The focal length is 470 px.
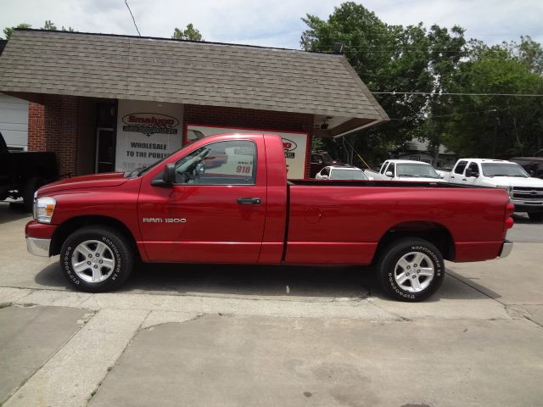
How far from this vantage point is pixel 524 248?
376 inches

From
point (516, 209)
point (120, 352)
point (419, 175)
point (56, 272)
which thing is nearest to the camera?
point (120, 352)

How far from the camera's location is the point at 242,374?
3.63m

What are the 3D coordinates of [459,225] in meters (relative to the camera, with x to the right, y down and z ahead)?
(2.19, 0.26, 5.45)

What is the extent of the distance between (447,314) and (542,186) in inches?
413

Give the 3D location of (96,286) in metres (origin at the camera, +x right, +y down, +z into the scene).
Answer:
(-1.99, 0.94, 5.30)

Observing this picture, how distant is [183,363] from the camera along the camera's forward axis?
12.4ft

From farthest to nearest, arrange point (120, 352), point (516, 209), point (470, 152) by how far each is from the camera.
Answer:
point (470, 152) > point (516, 209) > point (120, 352)

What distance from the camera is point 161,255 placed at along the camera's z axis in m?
5.32

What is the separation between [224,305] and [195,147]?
1.81 meters

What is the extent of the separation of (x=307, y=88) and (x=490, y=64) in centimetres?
3571

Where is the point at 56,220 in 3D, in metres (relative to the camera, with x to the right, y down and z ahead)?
(-2.40, 0.19, 5.22)

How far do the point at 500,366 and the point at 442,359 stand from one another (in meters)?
0.47

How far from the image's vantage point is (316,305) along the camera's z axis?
209 inches

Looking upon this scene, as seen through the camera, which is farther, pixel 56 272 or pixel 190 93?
pixel 190 93

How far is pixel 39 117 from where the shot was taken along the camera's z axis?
13203 mm

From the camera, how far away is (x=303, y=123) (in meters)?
12.5

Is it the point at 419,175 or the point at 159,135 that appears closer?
the point at 159,135

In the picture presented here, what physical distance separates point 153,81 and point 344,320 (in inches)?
335

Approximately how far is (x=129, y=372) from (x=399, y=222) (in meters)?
3.31

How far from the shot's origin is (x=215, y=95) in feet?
36.9

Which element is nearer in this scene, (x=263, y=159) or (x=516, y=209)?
(x=263, y=159)

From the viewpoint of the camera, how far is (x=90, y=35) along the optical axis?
1229cm
